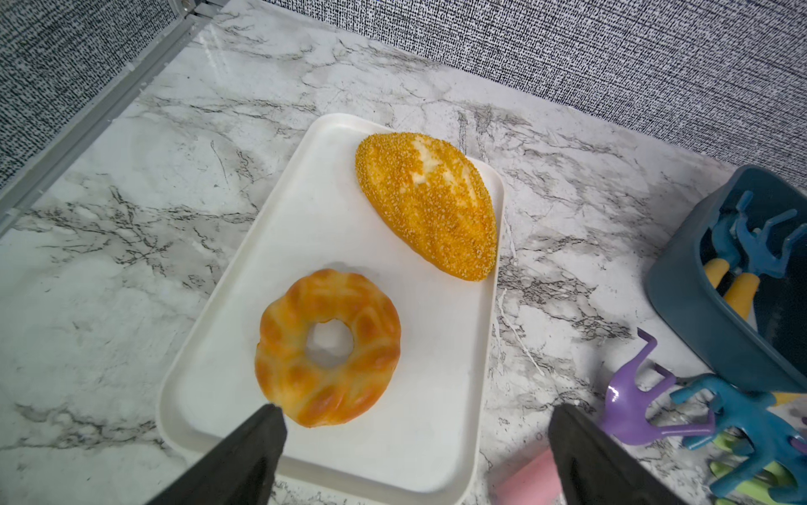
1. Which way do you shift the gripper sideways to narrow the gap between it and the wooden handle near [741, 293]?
right
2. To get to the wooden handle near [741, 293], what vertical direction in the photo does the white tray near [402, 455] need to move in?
up
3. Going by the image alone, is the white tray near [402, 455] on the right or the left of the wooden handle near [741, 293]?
left
